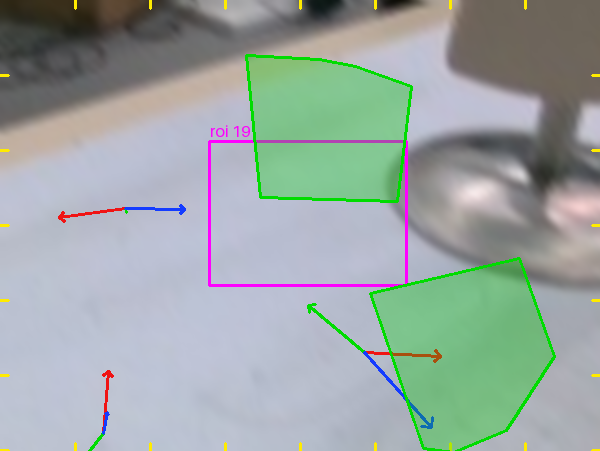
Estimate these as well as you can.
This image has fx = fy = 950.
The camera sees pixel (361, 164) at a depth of 51 centimeters.
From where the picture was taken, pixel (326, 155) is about 51 centimeters away.
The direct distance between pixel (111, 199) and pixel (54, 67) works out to 178 centimeters.
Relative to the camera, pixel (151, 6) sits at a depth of 247 centimeters.
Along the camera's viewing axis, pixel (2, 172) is 47 centimeters out.
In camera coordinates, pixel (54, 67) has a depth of 213 centimeters.
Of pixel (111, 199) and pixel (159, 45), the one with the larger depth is pixel (159, 45).
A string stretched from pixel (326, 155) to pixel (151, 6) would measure 207 centimeters.
